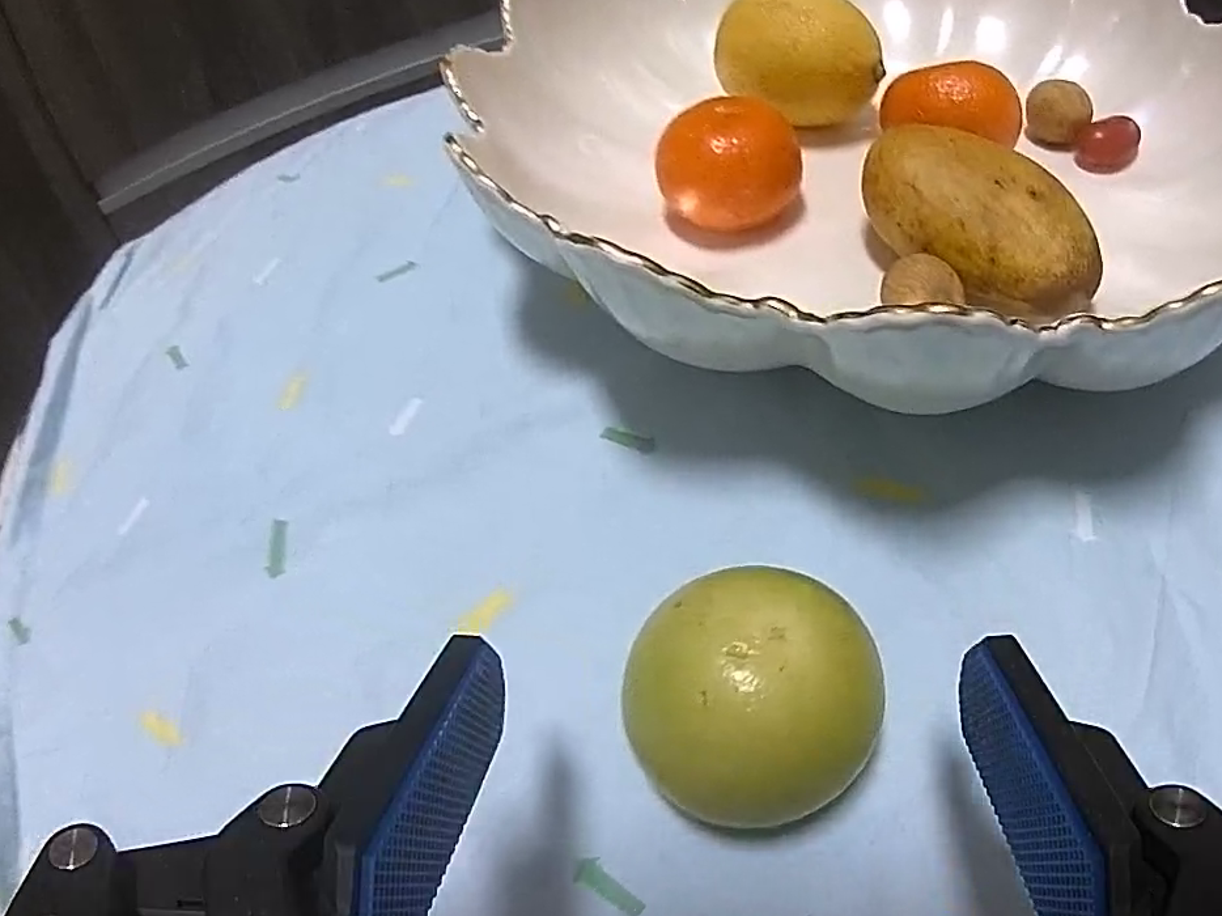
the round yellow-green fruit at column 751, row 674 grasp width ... 4 centimetres
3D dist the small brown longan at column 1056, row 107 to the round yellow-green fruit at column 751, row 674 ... 24 centimetres
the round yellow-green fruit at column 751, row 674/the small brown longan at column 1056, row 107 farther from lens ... the small brown longan
